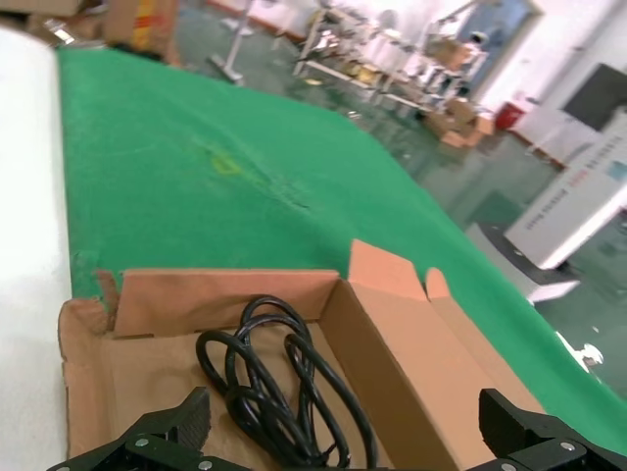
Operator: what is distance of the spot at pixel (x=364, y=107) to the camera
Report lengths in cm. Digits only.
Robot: 403
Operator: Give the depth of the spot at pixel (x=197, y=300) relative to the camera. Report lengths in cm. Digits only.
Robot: 27
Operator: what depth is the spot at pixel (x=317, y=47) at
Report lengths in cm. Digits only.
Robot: 400
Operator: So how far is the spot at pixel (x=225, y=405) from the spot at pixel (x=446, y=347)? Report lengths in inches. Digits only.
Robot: 9
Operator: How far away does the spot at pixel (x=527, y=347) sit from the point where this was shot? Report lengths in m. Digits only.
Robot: 0.48
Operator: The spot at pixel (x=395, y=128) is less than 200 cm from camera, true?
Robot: Nope.
